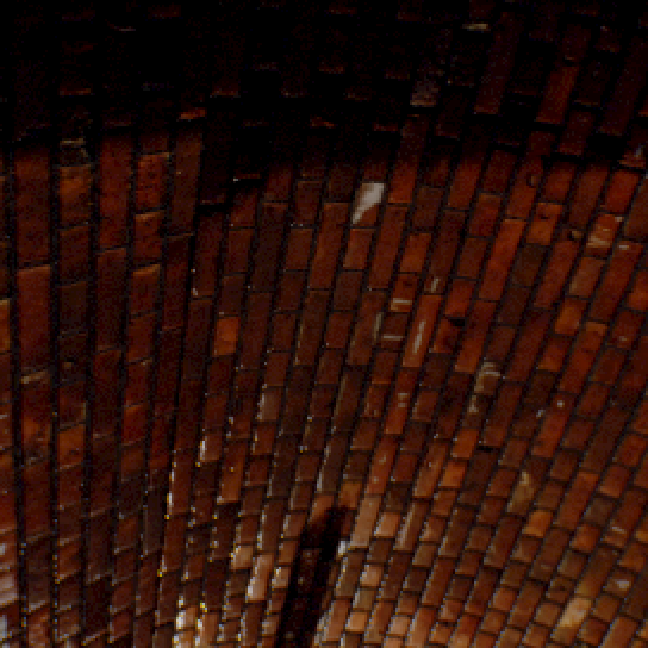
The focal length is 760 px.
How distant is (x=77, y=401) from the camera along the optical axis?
6.76 ft

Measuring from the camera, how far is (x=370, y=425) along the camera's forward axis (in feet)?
9.19

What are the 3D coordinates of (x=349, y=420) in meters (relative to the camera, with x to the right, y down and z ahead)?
(0.09, 0.32, 2.77)

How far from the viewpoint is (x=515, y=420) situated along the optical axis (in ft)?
9.16

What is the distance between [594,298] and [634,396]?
42 cm

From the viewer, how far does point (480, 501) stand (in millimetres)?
3055

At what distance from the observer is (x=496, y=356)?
2.63m

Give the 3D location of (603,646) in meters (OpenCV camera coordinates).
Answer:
(1.15, 1.28, 3.33)

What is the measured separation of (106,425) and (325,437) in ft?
2.88

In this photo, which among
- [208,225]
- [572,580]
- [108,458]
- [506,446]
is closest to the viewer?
[208,225]

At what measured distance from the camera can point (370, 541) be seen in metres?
3.21

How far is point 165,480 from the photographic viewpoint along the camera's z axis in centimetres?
250

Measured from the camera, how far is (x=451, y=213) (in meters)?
2.28

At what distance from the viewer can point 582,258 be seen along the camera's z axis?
2.37m

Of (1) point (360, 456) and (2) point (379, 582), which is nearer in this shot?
(1) point (360, 456)

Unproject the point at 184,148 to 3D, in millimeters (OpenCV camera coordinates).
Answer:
(-329, -424, 1773)

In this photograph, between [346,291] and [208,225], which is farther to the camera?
[346,291]

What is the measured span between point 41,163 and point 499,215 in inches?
52.5

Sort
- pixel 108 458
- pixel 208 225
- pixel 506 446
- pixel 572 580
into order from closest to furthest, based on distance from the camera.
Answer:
pixel 208 225
pixel 108 458
pixel 506 446
pixel 572 580

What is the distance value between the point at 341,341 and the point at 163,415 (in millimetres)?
613

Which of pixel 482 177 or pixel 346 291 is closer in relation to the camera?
pixel 482 177

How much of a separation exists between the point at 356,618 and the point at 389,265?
72.1 inches

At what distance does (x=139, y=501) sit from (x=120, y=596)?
445 millimetres
